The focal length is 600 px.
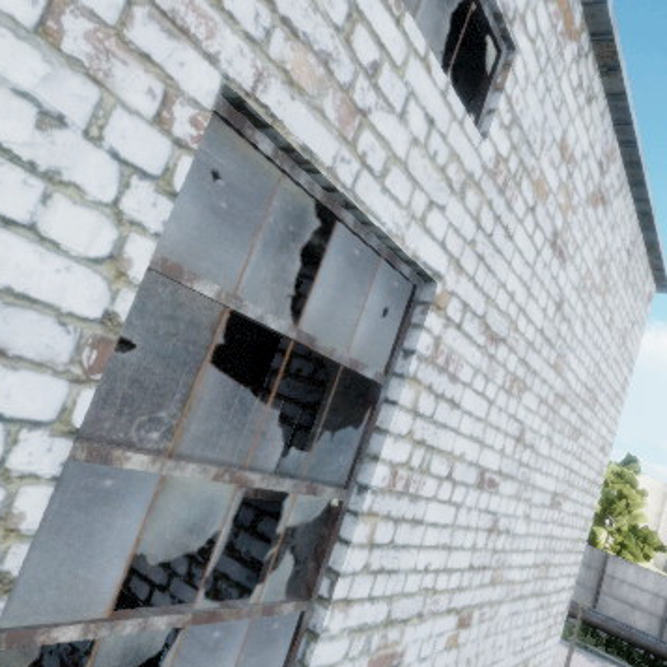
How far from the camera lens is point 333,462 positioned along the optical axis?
6017 mm

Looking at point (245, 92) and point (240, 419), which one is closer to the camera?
point (245, 92)

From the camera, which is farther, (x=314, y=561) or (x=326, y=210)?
(x=314, y=561)

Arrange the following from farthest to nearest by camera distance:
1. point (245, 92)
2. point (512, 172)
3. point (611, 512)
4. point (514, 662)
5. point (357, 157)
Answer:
point (611, 512) → point (514, 662) → point (512, 172) → point (357, 157) → point (245, 92)

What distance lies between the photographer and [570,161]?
7715 mm

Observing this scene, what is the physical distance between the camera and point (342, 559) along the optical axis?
5196 millimetres

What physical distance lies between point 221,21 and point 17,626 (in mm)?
3284

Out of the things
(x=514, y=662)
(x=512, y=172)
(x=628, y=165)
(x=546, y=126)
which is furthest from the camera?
(x=514, y=662)

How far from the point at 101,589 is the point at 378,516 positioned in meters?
4.31

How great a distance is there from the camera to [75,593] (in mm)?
7993

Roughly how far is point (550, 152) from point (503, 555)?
5.70 m

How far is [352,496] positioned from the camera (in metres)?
5.34

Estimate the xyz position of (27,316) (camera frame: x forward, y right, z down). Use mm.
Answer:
(2688, -1325, -75)

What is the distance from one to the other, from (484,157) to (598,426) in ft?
27.4

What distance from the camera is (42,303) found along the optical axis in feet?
8.94

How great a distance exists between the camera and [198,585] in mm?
6957

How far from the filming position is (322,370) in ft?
22.8

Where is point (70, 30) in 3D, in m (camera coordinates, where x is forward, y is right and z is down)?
(2.58, -1.10, -1.28)

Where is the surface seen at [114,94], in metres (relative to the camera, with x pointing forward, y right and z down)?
(2.79, -0.99, -1.09)

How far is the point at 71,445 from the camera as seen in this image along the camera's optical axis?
9.77 feet

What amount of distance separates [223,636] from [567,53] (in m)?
7.69

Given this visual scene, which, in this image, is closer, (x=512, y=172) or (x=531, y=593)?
(x=512, y=172)

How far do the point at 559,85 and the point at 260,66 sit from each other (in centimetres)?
488
